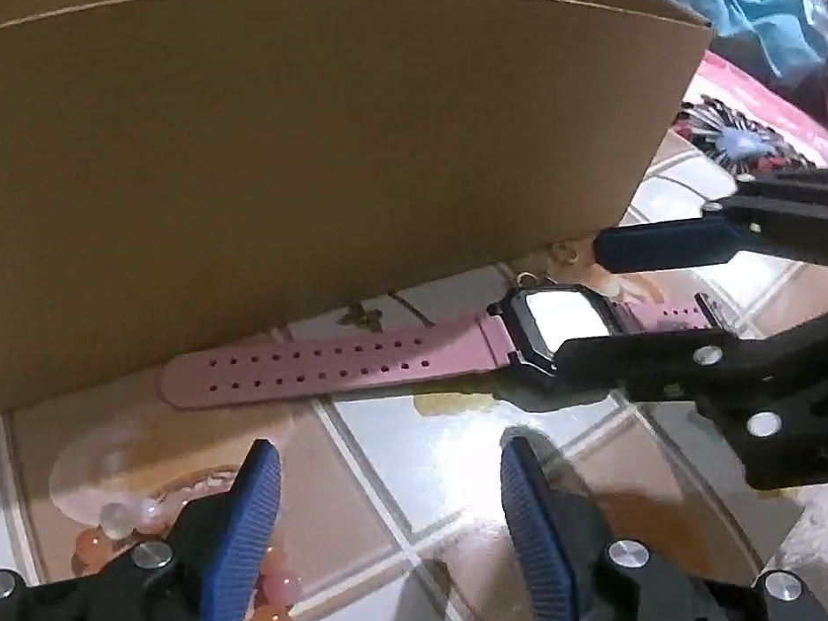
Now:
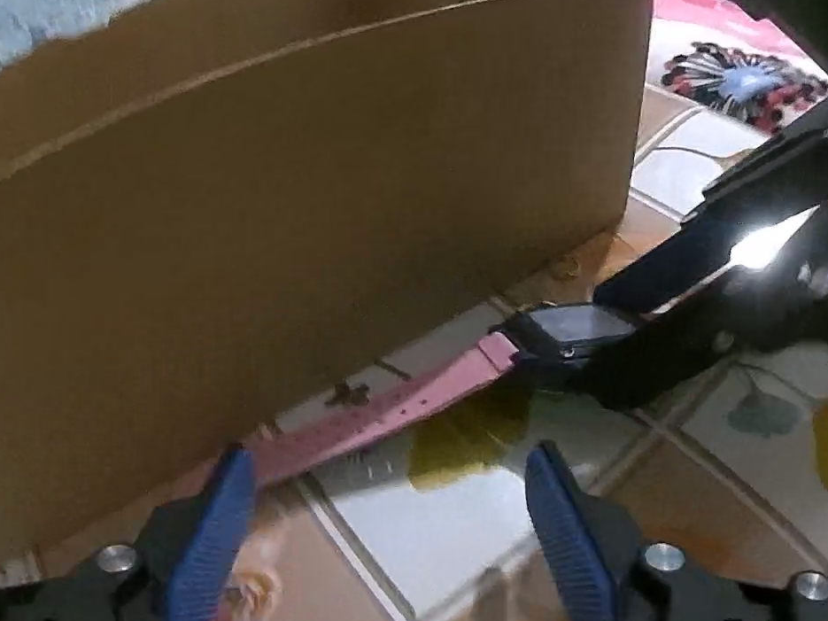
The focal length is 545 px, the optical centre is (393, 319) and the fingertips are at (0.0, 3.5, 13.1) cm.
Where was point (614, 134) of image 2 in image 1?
[632, 152]
